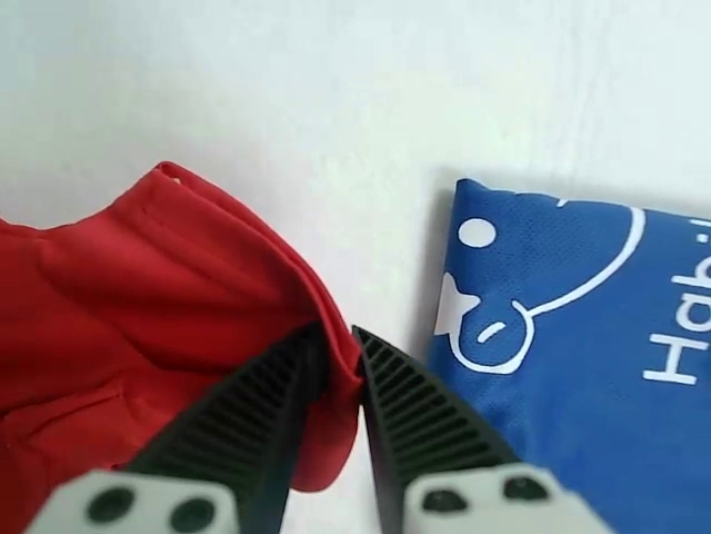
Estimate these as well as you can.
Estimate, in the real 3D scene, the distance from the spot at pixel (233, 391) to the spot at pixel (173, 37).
My estimate is 13.2 cm.
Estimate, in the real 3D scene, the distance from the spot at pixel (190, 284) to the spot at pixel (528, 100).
My estimate is 12.9 cm.
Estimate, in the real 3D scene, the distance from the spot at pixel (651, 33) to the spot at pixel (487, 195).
My estimate is 8.3 cm.
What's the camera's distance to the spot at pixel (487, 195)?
Close to 16.5 cm.
